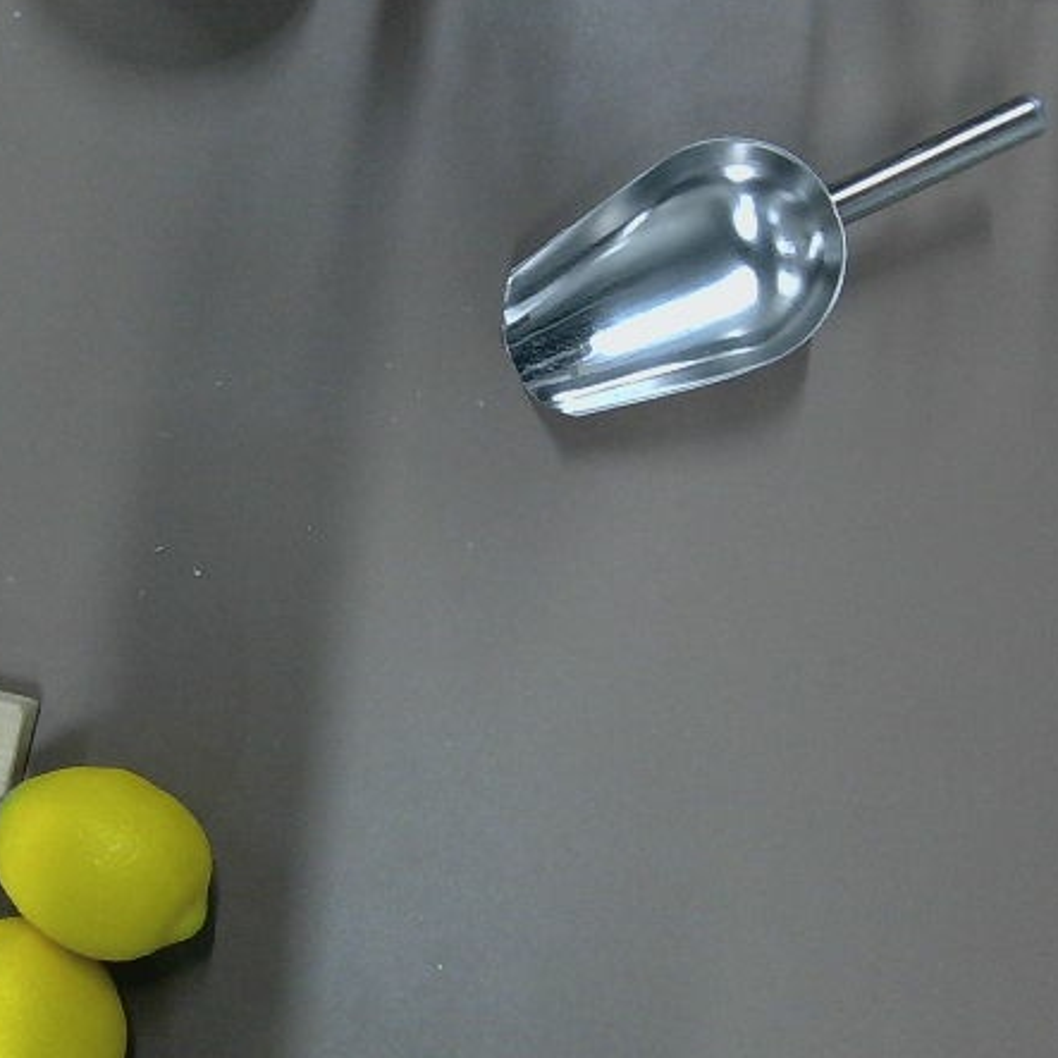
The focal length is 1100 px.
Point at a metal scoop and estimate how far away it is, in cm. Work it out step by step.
Pixel: (705, 271)
Edges: (513, 362), (1037, 101)
Size in the image = √((1037 − 513)² + (362 − 101)²) = 585 px
True size ≈ 24.1 cm
Depth = focal length × true size ÷ size in the image = 1100 × 24.1 ÷ 585 = 45.3 cm
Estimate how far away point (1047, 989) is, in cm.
49.0
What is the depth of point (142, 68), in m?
0.49
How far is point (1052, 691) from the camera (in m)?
0.50
